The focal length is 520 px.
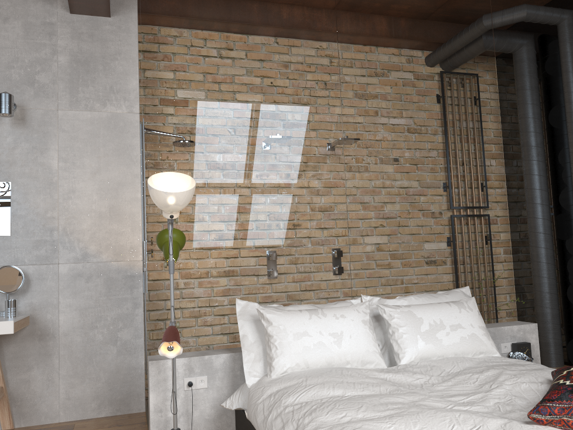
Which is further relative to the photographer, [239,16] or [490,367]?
[239,16]

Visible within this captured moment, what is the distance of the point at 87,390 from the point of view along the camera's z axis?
3.71m

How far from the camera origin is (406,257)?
3.86 metres

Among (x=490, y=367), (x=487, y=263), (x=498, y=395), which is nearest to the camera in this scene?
(x=498, y=395)

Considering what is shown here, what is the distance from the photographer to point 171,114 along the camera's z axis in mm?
3453

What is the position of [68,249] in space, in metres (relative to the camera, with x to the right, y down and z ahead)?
(-1.57, 0.25, 3.77)

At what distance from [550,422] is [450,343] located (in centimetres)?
134

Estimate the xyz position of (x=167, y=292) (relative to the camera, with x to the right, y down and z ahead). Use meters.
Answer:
(-0.76, 0.49, 3.33)

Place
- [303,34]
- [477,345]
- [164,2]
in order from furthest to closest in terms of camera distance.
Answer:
[303,34] → [164,2] → [477,345]

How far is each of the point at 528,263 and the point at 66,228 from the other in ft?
14.0

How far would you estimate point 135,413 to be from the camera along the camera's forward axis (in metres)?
3.78

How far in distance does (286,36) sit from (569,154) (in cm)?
259

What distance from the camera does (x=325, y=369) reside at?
9.33 ft

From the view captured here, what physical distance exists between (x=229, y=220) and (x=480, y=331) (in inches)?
69.5

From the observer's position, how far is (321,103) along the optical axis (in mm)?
3781

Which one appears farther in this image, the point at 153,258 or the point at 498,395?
the point at 153,258

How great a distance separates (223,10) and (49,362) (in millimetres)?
2745

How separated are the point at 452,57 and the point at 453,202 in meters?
1.17

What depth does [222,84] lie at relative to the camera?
358 cm

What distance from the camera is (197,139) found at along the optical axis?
11.4 feet

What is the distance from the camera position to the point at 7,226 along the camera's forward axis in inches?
144

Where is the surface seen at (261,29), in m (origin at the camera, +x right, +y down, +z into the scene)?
(-0.18, -1.32, 3.70)

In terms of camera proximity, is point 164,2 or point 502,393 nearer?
point 502,393
